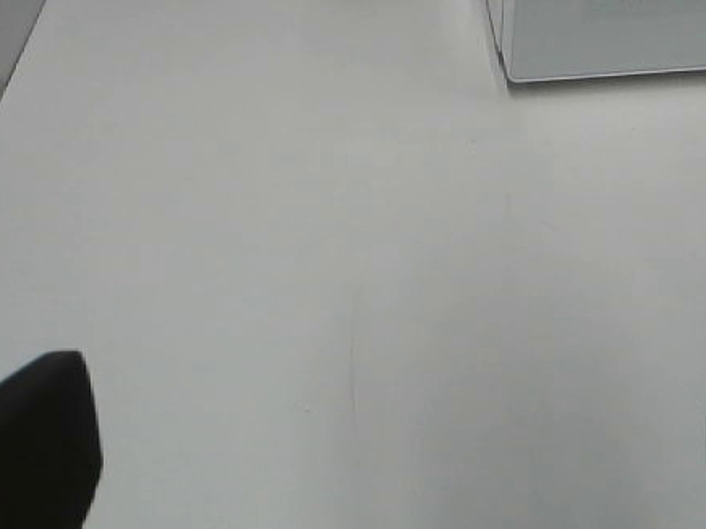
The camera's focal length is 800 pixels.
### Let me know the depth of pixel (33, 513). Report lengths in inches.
Roughly 4.2 in from the viewpoint.

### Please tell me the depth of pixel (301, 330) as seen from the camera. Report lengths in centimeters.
The camera is 44.0 cm from pixel (301, 330).

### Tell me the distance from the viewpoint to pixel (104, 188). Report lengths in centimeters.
About 52.2 cm.

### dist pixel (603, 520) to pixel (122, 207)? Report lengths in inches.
It's about 13.0 in.

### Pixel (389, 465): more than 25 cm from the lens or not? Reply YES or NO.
YES

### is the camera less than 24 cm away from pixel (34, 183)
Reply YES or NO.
NO

